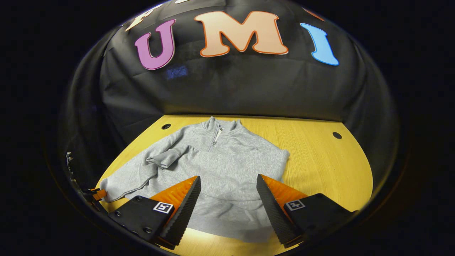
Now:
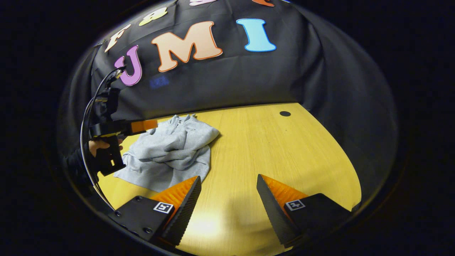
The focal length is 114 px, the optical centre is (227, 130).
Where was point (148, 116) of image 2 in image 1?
[169, 111]
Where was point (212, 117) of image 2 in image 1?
[261, 127]
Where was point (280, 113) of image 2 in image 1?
[333, 134]
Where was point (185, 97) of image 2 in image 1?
[229, 96]
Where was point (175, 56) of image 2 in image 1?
[227, 40]
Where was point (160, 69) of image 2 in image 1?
[203, 52]
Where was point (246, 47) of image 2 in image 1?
[313, 54]
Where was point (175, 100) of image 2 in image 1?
[213, 98]
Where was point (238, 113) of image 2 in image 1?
[294, 128]
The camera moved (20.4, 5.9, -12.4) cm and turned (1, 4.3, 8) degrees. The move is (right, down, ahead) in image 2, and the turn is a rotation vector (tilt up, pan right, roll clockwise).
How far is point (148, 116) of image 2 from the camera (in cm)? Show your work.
Match in image 1: (169, 111)
Lens distortion: too large to triangulate
Estimated depth ≈ 71.3 cm
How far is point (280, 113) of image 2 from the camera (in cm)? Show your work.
Match in image 1: (333, 134)
Lens distortion: too large to triangulate
Estimated depth ≈ 53.2 cm
